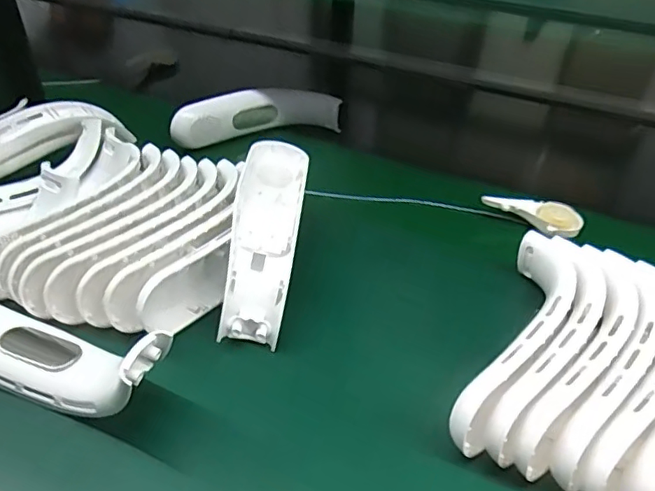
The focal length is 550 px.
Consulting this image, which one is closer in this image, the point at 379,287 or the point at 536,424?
the point at 536,424

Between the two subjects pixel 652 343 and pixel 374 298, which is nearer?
pixel 652 343

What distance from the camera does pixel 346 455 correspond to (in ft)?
1.134

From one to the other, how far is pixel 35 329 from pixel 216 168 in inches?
8.25

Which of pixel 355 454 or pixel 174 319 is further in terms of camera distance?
pixel 174 319

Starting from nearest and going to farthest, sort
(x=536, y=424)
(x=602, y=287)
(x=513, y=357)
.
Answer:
(x=536, y=424) → (x=513, y=357) → (x=602, y=287)

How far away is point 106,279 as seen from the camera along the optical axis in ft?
1.301

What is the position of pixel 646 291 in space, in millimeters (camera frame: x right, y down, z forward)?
(222, 32, 386)

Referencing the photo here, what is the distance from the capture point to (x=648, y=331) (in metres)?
0.357

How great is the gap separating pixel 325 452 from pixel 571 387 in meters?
0.153

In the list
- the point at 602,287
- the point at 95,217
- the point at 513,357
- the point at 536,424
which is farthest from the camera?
the point at 95,217

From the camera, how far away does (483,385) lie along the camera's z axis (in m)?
0.326

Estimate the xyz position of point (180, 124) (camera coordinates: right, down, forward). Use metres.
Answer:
(-0.165, -0.136, 0.621)

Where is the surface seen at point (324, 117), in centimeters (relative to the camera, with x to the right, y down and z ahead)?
(-0.4, -15.7, 67.8)

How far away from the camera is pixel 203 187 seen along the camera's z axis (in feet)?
1.610

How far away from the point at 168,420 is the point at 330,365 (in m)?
0.117

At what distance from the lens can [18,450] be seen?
0.337 meters

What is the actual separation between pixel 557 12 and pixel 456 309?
1.657 metres

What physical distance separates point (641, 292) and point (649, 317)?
2.4cm

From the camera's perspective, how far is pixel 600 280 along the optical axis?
39.5 centimetres

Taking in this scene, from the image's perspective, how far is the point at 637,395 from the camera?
32.0 cm

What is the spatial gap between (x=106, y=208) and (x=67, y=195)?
0.044m

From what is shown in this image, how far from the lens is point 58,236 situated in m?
0.423
